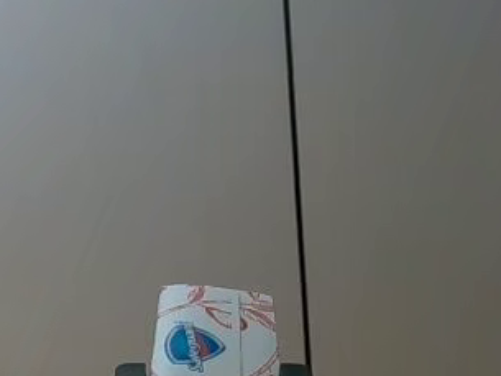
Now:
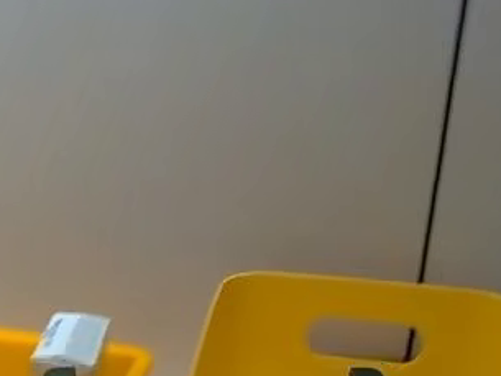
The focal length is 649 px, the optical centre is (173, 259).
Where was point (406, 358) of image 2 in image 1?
out of view
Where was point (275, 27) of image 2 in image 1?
[142, 317]
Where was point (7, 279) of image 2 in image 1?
out of view
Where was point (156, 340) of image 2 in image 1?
out of view
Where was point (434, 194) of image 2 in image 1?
out of view
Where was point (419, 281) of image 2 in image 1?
out of view
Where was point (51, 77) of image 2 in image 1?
out of view
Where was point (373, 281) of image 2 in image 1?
out of view
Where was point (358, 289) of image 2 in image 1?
out of view
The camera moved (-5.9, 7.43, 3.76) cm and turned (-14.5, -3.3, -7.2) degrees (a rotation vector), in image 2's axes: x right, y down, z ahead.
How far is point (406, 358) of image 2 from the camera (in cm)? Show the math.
Same point in image 1: out of view, so can't triangulate
Depth by eye ≈ 46.8 cm
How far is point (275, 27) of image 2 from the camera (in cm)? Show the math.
Same point in image 1: (142, 317)
Lens distortion: small
Corrected for the turn = (142, 317) rotated by (14.5, 3.3, 7.2) degrees = (183, 150)
Shift in y = 150 - 27 = 123 px
Pixels from centre = 150 - 259 = -109 px
Depth = (focal length * move down - pixels from centre * move ahead) / shift = (649 * 7.43 - (-109) * 3.76) / 123 = (4822.07 - (-409.84)) / 123 = 5231.91 / 123 = 42.5 cm
